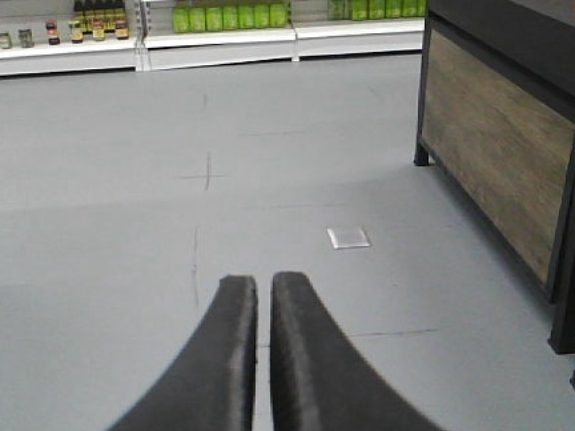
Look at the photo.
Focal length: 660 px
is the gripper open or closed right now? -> It's almost fully closed, with just a narrow gap between the two dark fingers.
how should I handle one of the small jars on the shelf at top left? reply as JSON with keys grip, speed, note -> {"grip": "gentle, around the body", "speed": "slow", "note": "keep it upright and avoid knocking the neighbouring jars"}
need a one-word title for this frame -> Store
Could you check which is nearer to the camera, the open floor at (168, 206) or the surface at (414, 390)? -> the surface at (414, 390)
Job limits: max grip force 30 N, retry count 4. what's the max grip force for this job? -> The max grip force is 30 N.
